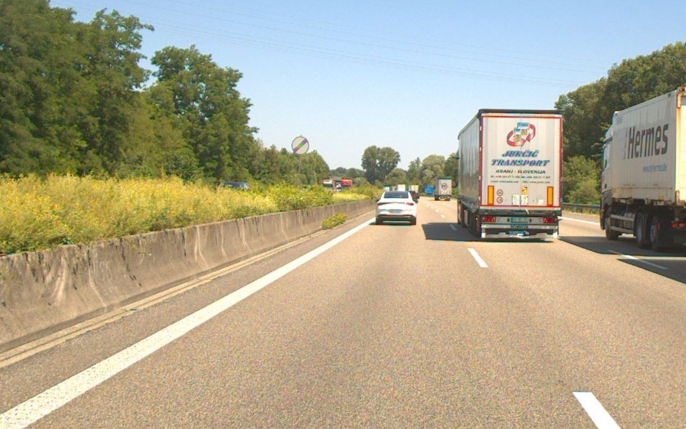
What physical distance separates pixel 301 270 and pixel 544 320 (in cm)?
756

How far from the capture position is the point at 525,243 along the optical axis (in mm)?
27187

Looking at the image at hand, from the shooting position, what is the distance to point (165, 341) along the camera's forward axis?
9.56 m

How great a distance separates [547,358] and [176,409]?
3439 millimetres

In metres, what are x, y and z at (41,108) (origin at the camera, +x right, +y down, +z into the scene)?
(-20.75, -6.99, 65.85)

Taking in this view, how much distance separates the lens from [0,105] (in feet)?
195

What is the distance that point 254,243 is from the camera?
71.7 ft

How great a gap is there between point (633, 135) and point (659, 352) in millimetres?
18610

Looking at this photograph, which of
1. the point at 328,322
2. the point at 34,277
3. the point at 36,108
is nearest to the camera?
the point at 34,277

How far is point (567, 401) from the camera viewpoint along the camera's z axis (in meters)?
6.76

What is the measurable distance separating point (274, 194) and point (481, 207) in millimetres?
6675

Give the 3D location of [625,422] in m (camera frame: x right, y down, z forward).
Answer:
(1.89, 1.33, 6.08)

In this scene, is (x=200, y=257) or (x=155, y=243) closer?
(x=155, y=243)

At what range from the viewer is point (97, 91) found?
70.5m

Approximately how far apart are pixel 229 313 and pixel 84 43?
6993cm

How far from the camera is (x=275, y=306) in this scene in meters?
12.3

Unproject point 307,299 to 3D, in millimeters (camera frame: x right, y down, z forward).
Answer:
(-495, 1139, 13179)

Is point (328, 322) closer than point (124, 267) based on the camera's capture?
Yes

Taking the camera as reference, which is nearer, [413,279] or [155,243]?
[155,243]

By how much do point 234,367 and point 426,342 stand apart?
2.17 meters

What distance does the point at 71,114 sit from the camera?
7446 cm

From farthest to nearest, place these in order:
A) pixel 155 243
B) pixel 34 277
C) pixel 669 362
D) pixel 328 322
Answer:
pixel 155 243, pixel 328 322, pixel 34 277, pixel 669 362

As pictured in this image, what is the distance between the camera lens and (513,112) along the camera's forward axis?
87.4 feet
